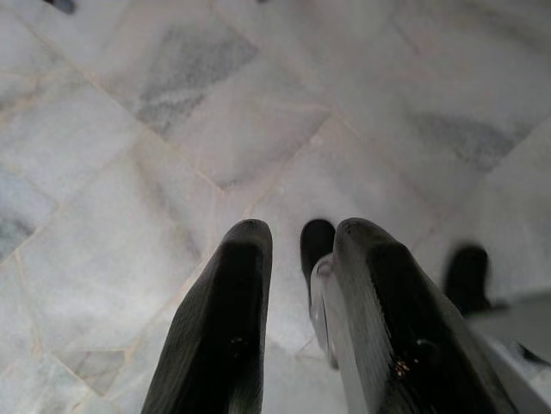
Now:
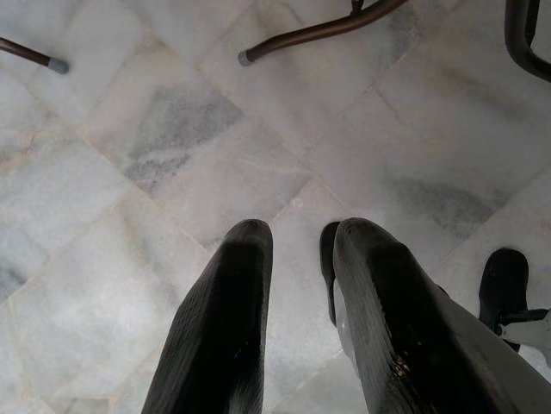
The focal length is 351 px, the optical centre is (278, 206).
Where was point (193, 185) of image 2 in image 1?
[208, 125]
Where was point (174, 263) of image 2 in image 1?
[190, 207]
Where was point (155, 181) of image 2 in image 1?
[169, 123]
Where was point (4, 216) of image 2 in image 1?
[8, 164]
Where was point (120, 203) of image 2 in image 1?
[131, 147]
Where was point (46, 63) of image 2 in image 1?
[51, 1]
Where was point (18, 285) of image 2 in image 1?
[25, 236]
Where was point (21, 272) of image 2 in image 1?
[29, 222]
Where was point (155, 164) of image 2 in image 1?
[168, 105]
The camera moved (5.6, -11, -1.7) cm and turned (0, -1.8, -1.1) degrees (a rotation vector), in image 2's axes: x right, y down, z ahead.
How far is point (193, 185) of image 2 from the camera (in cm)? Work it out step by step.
Same point in image 1: (208, 125)
Lens distortion: small
With the camera's turn undone = (208, 125) rotated by (0, 1.8, 1.1) degrees = (221, 124)
Parallax in y = 124 - 185 = -61 px
Pixels from centre = 124 - 206 = -82 px
Depth = (focal length · move down - pixels from centre · move ahead) / parallax = (351 · (-11) - (-82) · (-1.7)) / (-61) = (-3861 - 139.4) / (-61) = -4000.4 / (-61) = 65.6 cm
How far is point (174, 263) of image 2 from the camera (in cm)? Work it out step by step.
Same point in image 1: (190, 207)
Lens distortion: small
With the camera's turn undone = (190, 207) rotated by (0, 1.8, 1.1) degrees = (202, 205)
Parallax in y = 205 - 263 = -58 px
Pixels from centre = 205 - 206 = -1 px
Depth = (focal length · move down - pixels from centre · move ahead) / parallax = (351 · (-11) - (-1) · (-1.7)) / (-58) = (-3861 - 1.7) / (-58) = -3862.7 / (-58) = 66.6 cm
